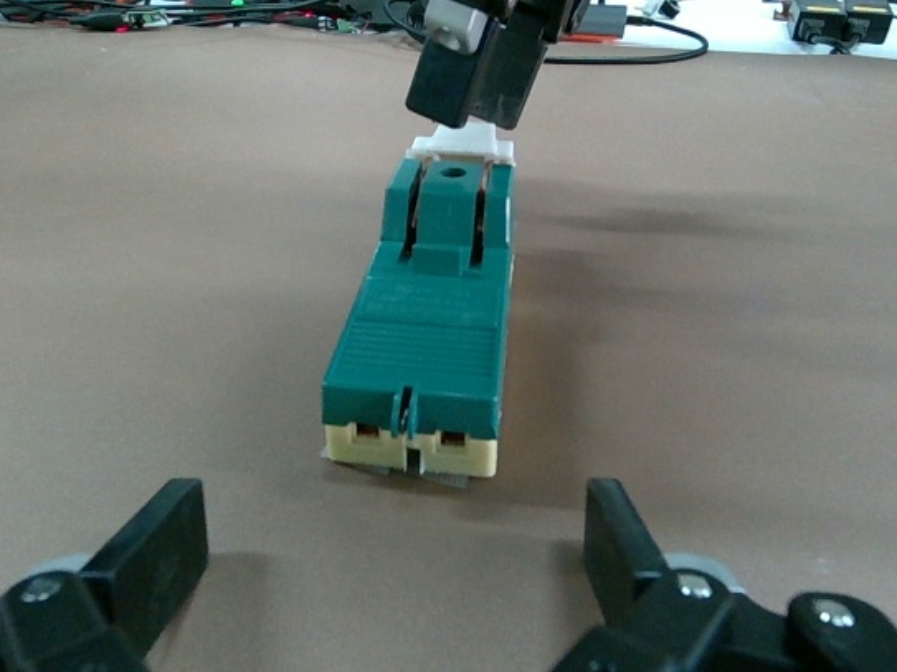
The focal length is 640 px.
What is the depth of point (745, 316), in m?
0.229
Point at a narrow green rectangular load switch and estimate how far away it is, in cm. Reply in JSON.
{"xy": [413, 383], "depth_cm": 15.5}
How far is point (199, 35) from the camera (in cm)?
62.6
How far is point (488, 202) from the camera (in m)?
0.207
